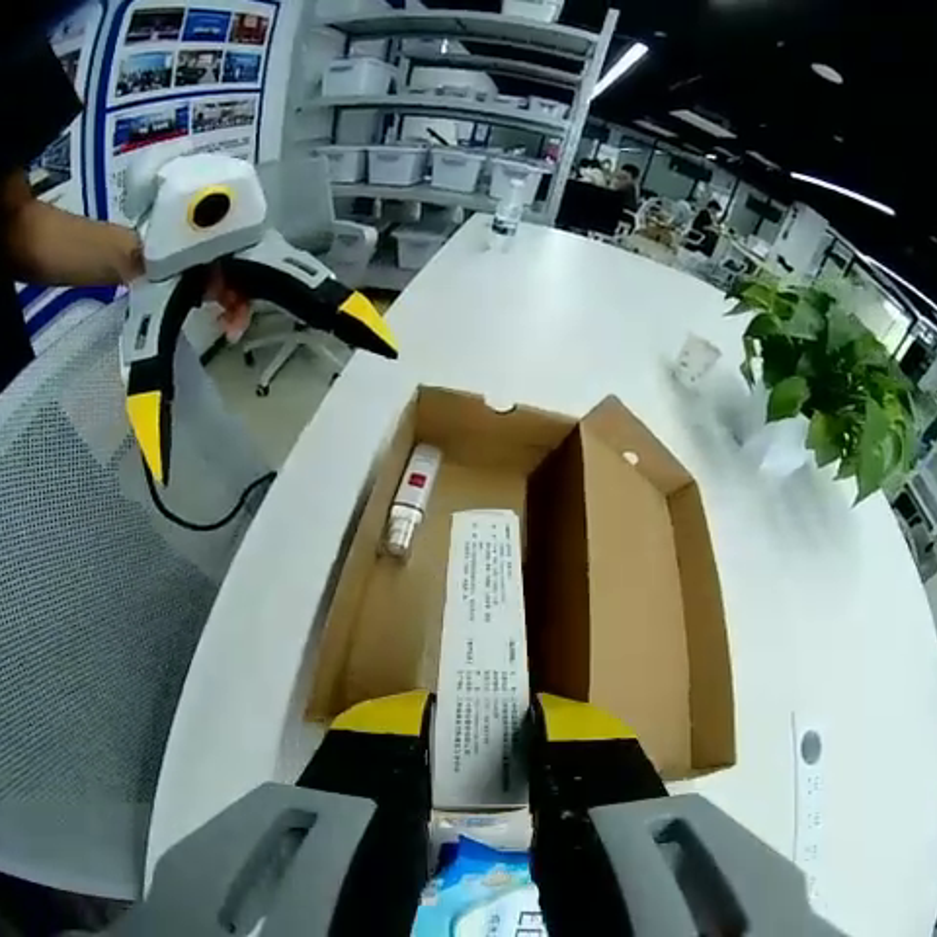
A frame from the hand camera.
<question>Depth reading at the white printed pack, in millimetres? Use a full sentence.</question>
<answer>The white printed pack appears at a camera distance of 122 millimetres.</answer>
<question>Grasp planning: width of the white printed pack, in millimetres? Use a full sentence.</question>
<answer>A gripper closing on the white printed pack needs an opening of about 26 millimetres.</answer>
<question>Need depth of the open shoe box from the camera. Measure in millimetres. Use a full sentence.</question>
<answer>The picture puts the open shoe box at a depth of 286 millimetres.</answer>
